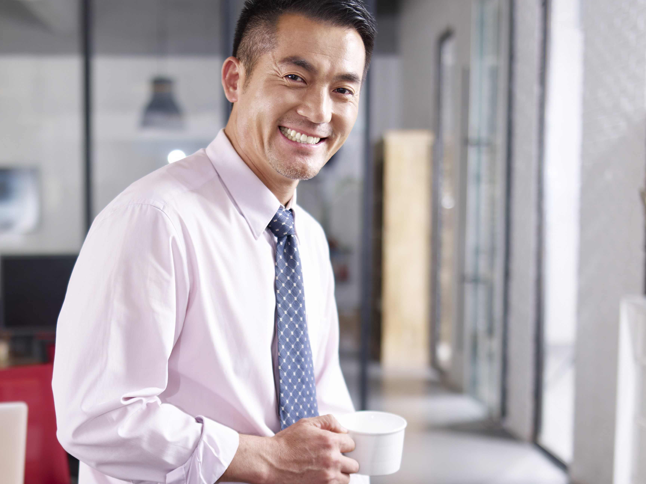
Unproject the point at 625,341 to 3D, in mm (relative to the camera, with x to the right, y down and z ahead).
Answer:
(1122, 373, 2524)

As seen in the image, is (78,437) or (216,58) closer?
(78,437)

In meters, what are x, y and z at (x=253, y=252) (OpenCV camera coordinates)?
(-0.11, 0.02, 1.07)

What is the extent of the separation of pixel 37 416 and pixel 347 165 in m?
4.84

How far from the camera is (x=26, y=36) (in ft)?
16.0

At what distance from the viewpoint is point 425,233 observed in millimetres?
6753

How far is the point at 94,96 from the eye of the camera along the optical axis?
192 inches

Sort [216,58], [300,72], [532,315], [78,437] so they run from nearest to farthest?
[78,437], [300,72], [532,315], [216,58]

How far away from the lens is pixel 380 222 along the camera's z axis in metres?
7.15

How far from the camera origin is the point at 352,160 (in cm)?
633

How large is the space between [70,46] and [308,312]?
14.8 feet

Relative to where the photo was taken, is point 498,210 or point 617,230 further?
point 498,210

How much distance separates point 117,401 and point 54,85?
4.61 metres

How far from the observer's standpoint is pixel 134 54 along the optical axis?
16.2 feet

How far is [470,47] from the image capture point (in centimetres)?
554

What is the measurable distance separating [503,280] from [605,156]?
151 centimetres

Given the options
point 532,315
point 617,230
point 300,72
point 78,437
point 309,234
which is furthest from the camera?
point 532,315

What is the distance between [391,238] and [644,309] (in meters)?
4.30

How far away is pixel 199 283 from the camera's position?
3.15ft

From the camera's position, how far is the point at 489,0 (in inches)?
206

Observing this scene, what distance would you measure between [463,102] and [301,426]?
515 centimetres

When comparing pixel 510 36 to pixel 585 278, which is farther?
pixel 510 36

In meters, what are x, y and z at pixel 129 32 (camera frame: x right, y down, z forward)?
(-1.49, -1.61, 4.94)
